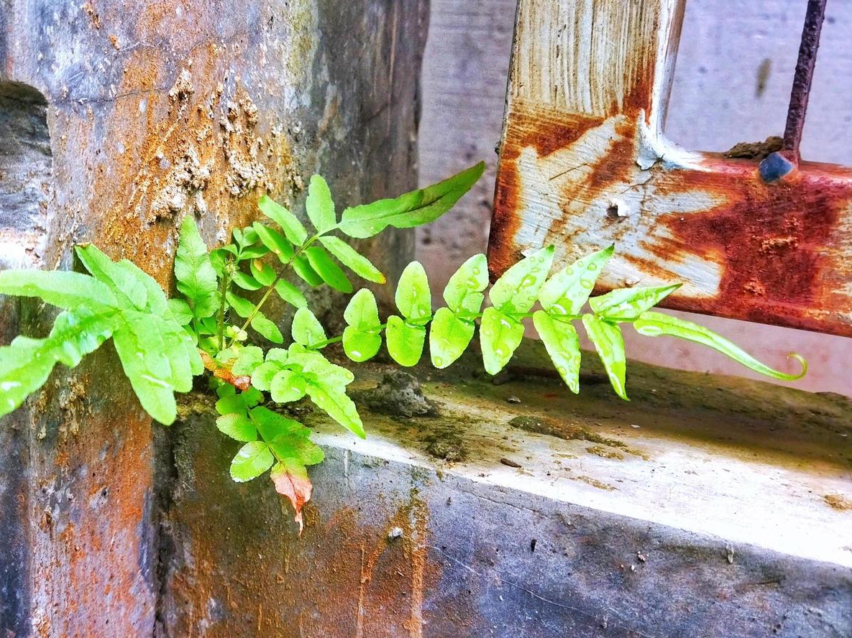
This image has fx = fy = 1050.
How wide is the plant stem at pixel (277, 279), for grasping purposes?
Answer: 0.002 meters
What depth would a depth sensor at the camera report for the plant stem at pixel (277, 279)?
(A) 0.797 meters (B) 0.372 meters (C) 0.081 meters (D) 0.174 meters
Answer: (B) 0.372 meters
